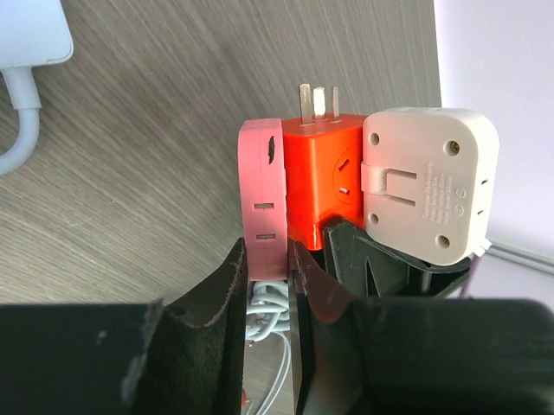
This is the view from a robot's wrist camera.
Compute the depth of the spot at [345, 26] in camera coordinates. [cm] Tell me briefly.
Close to 32.0 cm.
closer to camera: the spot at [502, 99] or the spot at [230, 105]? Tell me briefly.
The nearer one is the spot at [230, 105].
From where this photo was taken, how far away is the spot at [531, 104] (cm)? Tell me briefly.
48.0 cm.
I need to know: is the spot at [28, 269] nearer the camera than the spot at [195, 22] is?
Yes
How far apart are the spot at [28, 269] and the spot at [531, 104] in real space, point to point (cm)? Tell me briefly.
60.9 cm or so.
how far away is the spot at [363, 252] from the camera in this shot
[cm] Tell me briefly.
Depth: 17.6 cm.
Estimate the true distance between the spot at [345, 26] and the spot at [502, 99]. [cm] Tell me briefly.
That's roughly 32.5 cm.
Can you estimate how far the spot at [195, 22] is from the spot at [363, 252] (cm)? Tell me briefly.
Looks like 17.2 cm.
